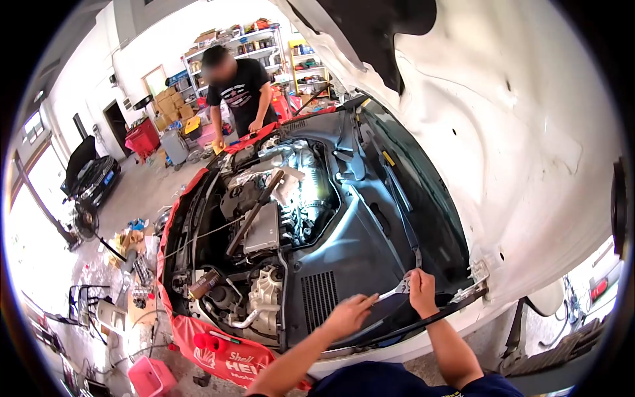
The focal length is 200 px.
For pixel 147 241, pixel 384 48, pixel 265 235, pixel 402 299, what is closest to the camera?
pixel 384 48

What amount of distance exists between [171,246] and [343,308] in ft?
3.56

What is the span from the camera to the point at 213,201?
132.2cm

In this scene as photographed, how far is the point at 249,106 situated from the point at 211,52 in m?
0.60

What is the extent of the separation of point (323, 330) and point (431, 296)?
0.28 meters

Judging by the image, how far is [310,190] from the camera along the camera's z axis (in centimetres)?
92.6

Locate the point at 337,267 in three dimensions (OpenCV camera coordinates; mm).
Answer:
(69, 193, 656)

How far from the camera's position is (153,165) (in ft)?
12.35

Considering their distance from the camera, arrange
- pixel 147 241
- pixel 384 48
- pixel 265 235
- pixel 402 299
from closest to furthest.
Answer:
pixel 384 48, pixel 402 299, pixel 265 235, pixel 147 241

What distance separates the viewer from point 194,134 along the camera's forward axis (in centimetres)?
324.6

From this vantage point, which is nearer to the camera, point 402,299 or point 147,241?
point 402,299

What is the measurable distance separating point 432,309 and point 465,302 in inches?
3.94

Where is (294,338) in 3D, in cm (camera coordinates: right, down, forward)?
(-7.3, 42.9, 57.1)

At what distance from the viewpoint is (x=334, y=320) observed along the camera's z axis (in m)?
0.45

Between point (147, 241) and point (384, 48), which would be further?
point (147, 241)

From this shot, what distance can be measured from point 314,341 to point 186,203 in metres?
1.30

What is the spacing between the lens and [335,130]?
1.22m

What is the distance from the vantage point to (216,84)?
129.1 centimetres

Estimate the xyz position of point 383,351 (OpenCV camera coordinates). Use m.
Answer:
(0.201, 0.430, 0.478)

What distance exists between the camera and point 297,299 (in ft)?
2.08

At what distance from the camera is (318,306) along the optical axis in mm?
608

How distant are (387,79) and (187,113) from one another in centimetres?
469.9
